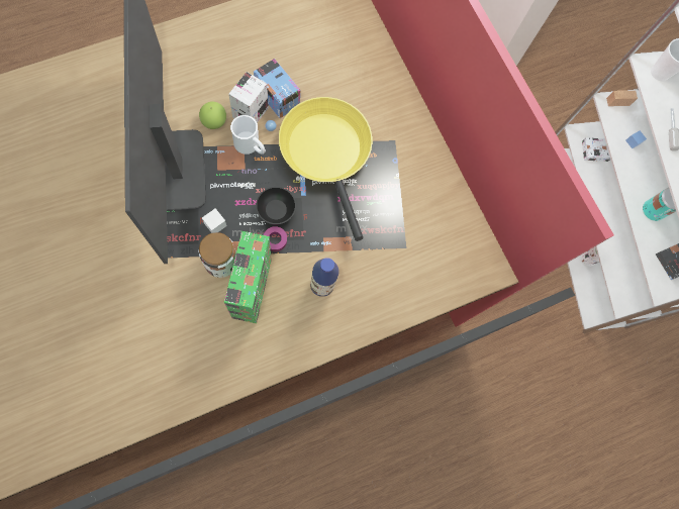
depth to the monitor at pixel (155, 138): 1.27 metres.
distance the box at pixel (249, 277) to the pan at pixel (327, 144): 0.49 metres.
the box at pixel (249, 277) camera range: 1.24 metres.
far object the pan at pixel (327, 144) vs point (163, 477): Point (163, 477).
depth of point (504, 98): 1.35 metres.
point (532, 432) compared to point (78, 344), nearer: Point (78, 344).
more remote of point (398, 39) and point (262, 293): Point (398, 39).
